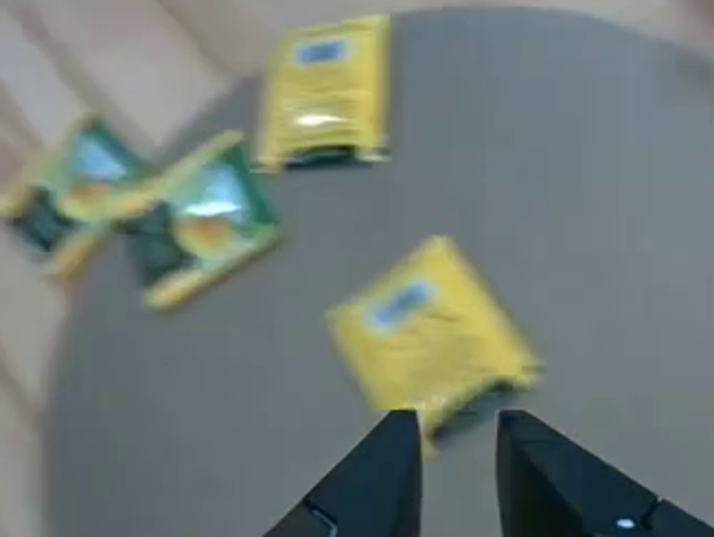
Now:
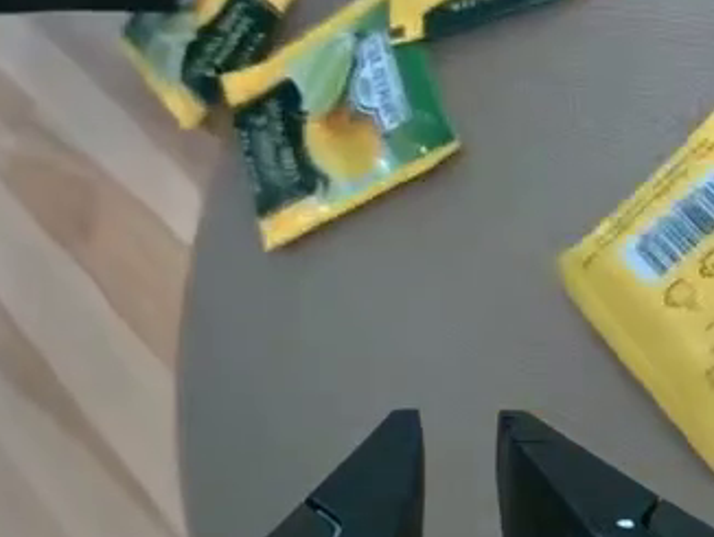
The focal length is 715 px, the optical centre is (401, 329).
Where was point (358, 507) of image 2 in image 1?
on the gripper
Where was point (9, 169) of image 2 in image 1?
out of view
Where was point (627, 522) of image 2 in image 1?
on the gripper
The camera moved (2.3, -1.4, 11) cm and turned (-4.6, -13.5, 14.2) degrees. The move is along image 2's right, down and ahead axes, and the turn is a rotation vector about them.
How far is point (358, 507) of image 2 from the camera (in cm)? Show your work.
Same point in image 1: it moves with the camera, so can't triangulate
Depth by eye ≈ 7.3 cm
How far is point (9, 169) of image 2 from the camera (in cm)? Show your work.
Same point in image 1: out of view, so can't triangulate
Depth by eye ≈ 33.8 cm
